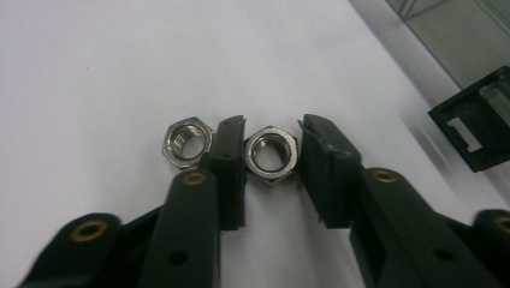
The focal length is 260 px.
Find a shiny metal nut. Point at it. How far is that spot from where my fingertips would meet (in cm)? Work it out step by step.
Where the fingertips would meet: pixel (275, 159), depth ≈ 11.2 cm
Shiny metal nut: pixel (188, 129), depth ≈ 10.8 cm
Ahead = object depth − fingertip depth = 10.8 − 11.2 = -0.4 cm
Right of the fingertips ≈ -3.6 cm
Down from the fingertips ≈ -1.3 cm
Total distance = √(ahead² + right² + down²) = √((-0.4)² + (-3.6)² + (-1.3)²) = 3.8 cm
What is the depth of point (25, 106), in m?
0.132
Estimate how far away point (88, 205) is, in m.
0.111
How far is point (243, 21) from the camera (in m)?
0.131
